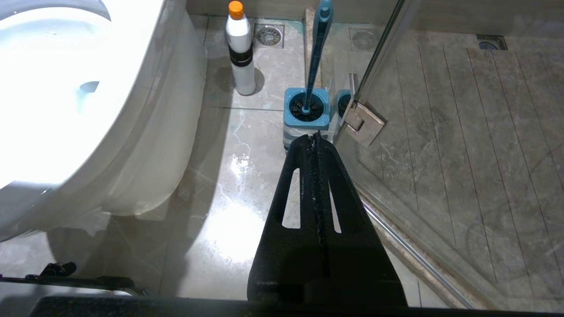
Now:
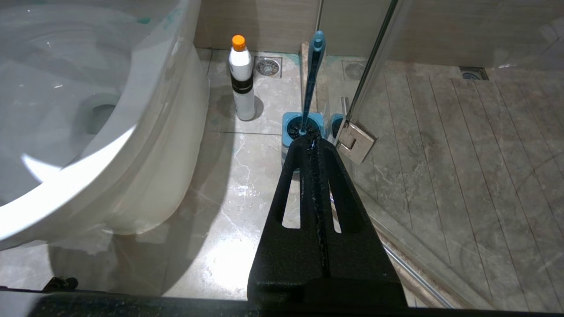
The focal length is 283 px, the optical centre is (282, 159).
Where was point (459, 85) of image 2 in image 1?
[475, 55]
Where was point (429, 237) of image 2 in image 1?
[435, 218]
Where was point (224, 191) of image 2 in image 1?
[224, 170]
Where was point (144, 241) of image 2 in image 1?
[144, 219]
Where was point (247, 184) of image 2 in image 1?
[248, 163]
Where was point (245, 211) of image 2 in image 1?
[245, 191]
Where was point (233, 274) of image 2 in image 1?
[234, 256]
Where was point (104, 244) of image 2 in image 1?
[102, 225]
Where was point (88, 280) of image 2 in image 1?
[88, 261]
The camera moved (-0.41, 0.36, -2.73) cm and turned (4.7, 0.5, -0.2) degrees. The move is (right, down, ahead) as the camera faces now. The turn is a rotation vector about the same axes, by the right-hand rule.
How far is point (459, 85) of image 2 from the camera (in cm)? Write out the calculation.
Match in image 1: (475, 55)
Lens distortion: small
Without the rotation = (475, 55) rotated by (-4.7, -0.5, 0.2) degrees = (467, 82)
Disparity in x = 467 − 459 = 8 px, too small to triangulate
Depth by eye ≈ 35.3 cm
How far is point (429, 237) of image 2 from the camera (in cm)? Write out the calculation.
Match in image 1: (435, 218)
Lens distortion: small
Without the rotation = (435, 218) rotated by (-4.7, -0.5, 0.2) degrees = (435, 243)
Disparity in x = 435 − 429 = 6 px, too small to triangulate
Depth by eye ≈ 56.5 cm
